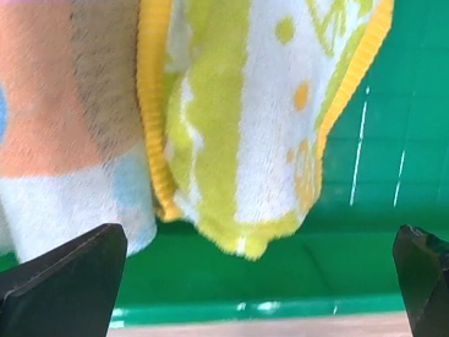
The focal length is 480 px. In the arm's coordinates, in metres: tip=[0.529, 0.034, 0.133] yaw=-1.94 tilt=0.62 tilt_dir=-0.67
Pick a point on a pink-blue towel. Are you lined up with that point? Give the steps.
Pink-blue towel: pixel (45, 63)
Going straight down, the gripper lands at: (237, 188)
Offset right in the image ≈ -0.066 m
Offset up in the image ≈ 0.048 m
Image right, in the arm's axes = (cos(yaw), sin(yaw)) = (cos(-1.94), sin(-1.94)) = (-0.361, -0.933)
Image up, in the arm's axes = (-sin(yaw), cos(yaw)) = (0.933, -0.361)
Move = offset right · image right + offset up · image up = -0.066 · (-0.361, -0.933) + 0.048 · (0.933, -0.361) = (0.069, 0.044) m
Target = tip + move = (0.529, 0.034) + (0.069, 0.044) = (0.598, 0.078) m
Length of the move = √(0.069² + 0.044²) = 0.082 m
Lined up (within 0.02 m)? 0.082 ≥ 0.02, so no
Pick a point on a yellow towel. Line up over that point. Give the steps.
Yellow towel: pixel (253, 63)
Going straight down, the gripper lands at: (237, 188)
Offset right in the image ≈ 0.006 m
Offset up in the image ≈ 0.047 m
Image right, in the arm's axes = (cos(yaw), sin(yaw)) = (cos(-1.94), sin(-1.94)) = (-0.361, -0.933)
Image up, in the arm's axes = (-sin(yaw), cos(yaw)) = (0.933, -0.361)
Move = offset right · image right + offset up · image up = 0.006 · (-0.361, -0.933) + 0.047 · (0.933, -0.361) = (0.042, -0.023) m
Target = tip + move = (0.529, 0.034) + (0.042, -0.023) = (0.571, 0.011) m
Length of the move = √(0.042² + (-0.023)²) = 0.048 m
Lined up before the move (within 0.02 m)? 0.048 ≥ 0.02, so no
